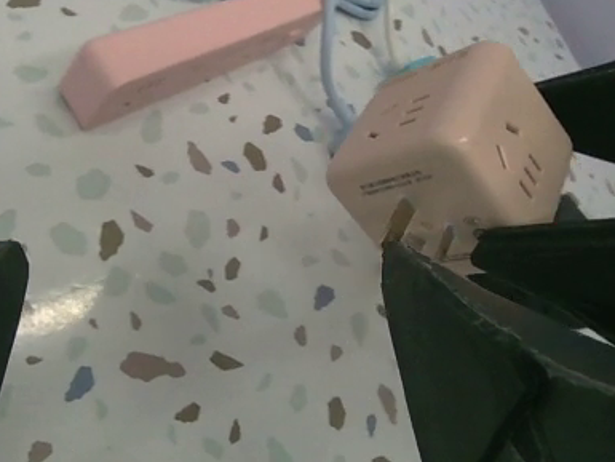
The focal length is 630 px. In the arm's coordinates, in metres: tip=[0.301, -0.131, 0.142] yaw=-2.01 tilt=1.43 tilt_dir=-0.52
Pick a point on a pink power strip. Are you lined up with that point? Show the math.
Pink power strip: at (126, 69)
Spot straight below the gripper: (31, 369)
Error right in the picture ≈ 0.008 m
Error up in the picture ≈ 0.123 m
Picture right, in the arm's axes = (cos(yaw), sin(yaw)) = (cos(-2.01), sin(-2.01)) = (-0.425, -0.905)
Picture up, in the arm's axes = (-sin(yaw), cos(yaw)) = (0.905, -0.425)
Move = error right × picture right + error up × picture up = 0.008 × (-0.425, -0.905) + 0.123 × (0.905, -0.425) = (0.108, -0.060) m
New position = tip + move = (0.301, -0.131) + (0.108, -0.060) = (0.409, -0.191) m
Length of the move = √(0.108² + (-0.060)²) = 0.124 m
Lined up (within 0.02 m)? 0.124 ≥ 0.02, so no
